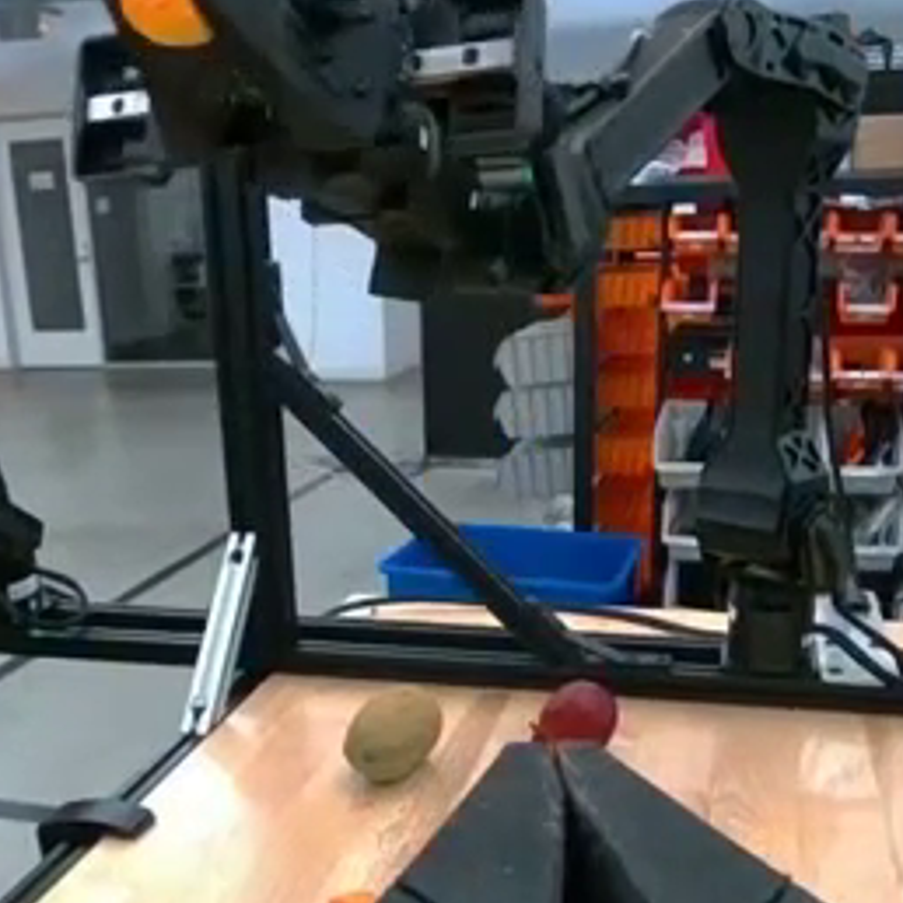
**If a gripper meant to grasp the rightmost of the kiwi or the red ball in the image slipped onto the other one, which did it end up grasping?**
the kiwi

**If this photo were rotated 90 degrees counterclockwise, would the kiwi be below or above the red ball?**
below

